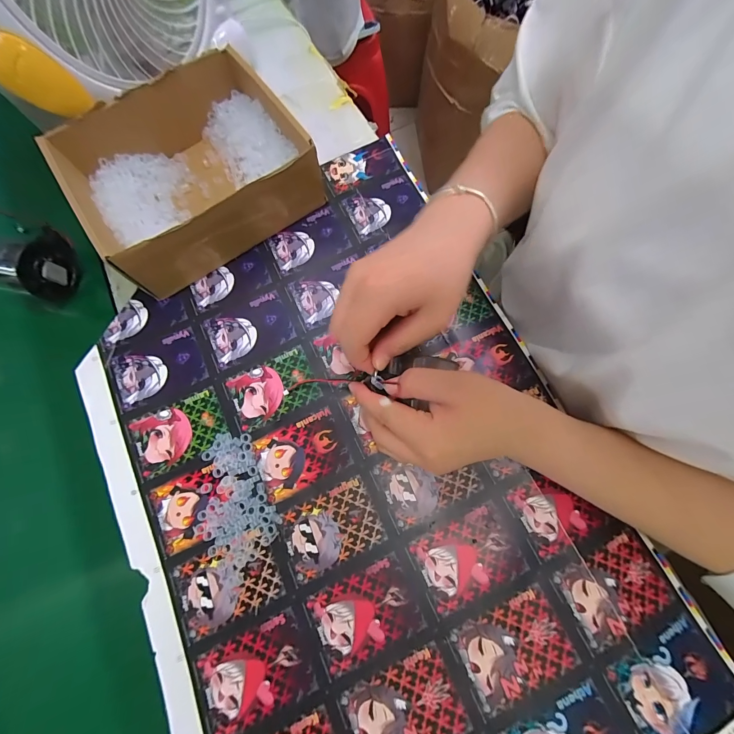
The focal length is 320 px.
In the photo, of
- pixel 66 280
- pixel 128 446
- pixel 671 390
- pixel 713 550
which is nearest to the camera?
pixel 671 390

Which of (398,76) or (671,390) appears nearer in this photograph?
(671,390)

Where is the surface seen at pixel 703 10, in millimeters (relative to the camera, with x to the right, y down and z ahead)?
(154, -164, 147)

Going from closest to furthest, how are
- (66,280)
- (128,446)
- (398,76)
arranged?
(128,446)
(66,280)
(398,76)

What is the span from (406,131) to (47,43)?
1406mm

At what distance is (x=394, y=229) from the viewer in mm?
341

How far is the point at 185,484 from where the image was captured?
11.22 inches

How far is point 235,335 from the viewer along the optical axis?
320 millimetres

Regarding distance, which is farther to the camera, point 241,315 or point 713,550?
point 241,315

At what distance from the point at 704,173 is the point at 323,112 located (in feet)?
1.272

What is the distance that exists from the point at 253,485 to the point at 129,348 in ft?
0.599

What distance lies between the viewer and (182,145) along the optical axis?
1.219 feet

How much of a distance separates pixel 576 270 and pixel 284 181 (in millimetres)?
258

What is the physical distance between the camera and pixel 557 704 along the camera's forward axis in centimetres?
23.6

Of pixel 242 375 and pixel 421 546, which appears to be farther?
pixel 242 375

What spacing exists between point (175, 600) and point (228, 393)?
0.172 meters

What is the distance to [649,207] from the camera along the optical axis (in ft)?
0.587

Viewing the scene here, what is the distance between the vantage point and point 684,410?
180 mm

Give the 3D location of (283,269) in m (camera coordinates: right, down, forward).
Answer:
(-0.089, -0.103, 0.338)

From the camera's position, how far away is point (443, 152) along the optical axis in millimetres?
1019

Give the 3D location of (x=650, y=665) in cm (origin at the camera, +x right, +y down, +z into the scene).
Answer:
(20.6, 21.8, 23.8)

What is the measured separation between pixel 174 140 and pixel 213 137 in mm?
43

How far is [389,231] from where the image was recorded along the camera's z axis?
1.120 ft
